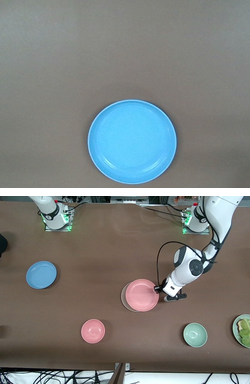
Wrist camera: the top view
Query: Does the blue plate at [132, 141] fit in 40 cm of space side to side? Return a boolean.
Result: true
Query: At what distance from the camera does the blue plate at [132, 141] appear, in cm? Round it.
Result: ~58 cm
